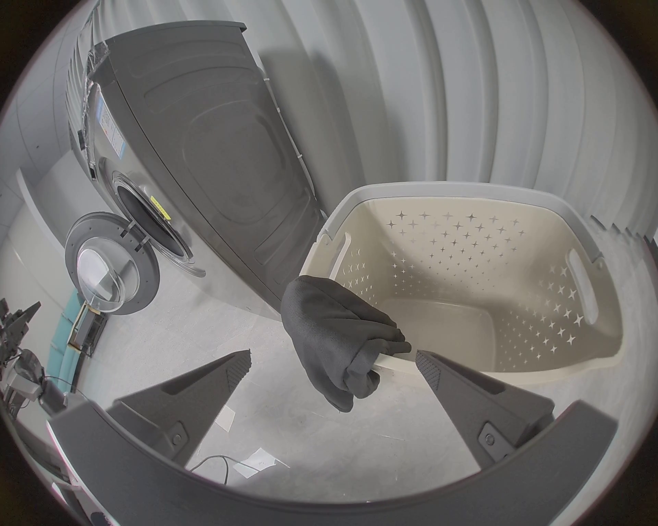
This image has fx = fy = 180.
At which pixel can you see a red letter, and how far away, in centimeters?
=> can't see any red letter
Give a pixel on the garment, and its distance along the optical axis in centimeters.
=> 335,336, 14.2 centimetres
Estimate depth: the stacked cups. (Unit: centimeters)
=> not in this picture
